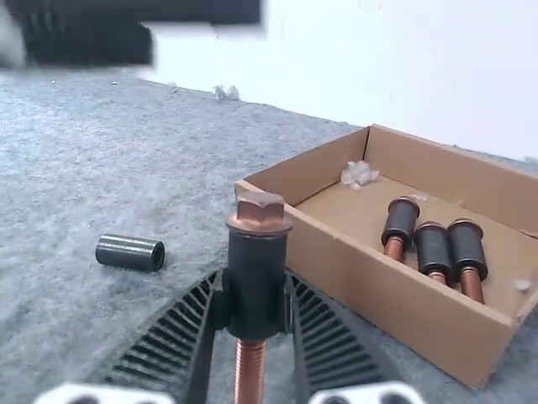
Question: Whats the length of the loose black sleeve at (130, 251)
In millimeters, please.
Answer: ~35 millimeters

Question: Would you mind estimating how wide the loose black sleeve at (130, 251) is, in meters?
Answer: ~0.018 meters

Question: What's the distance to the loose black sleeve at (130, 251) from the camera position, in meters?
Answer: ~0.203 meters

